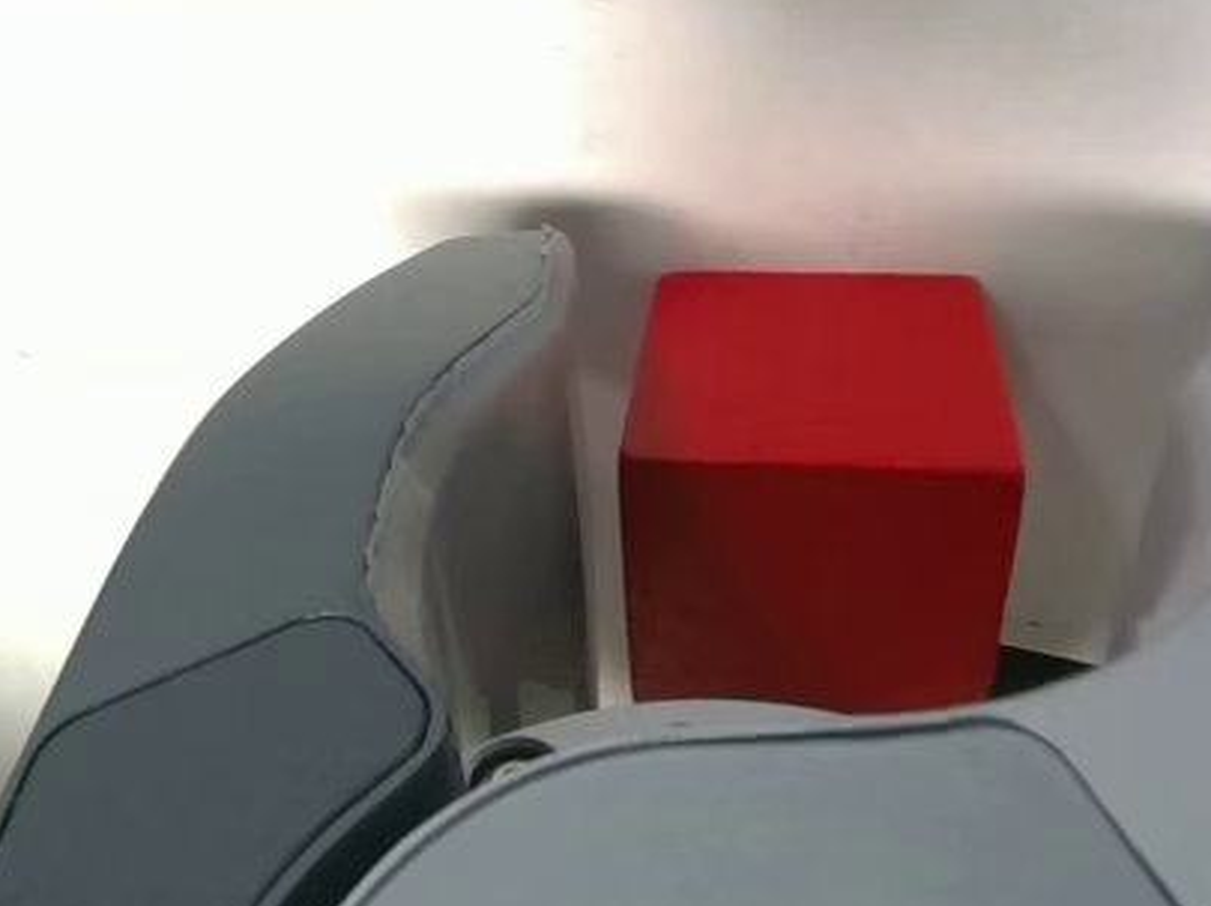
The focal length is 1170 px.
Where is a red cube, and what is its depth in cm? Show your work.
Location: (820, 461)
Edge pixels: (623, 491), (1021, 491)
Size in pixels = 1021 - 623 = 398 px
Real size ≈ 3.9 cm
Distance from the camera = focal length · real size / size in pixels = 1170 · 3.9 / 398 = 11.5 cm
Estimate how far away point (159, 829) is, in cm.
6.5
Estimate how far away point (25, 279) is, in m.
0.170
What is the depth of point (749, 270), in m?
0.149
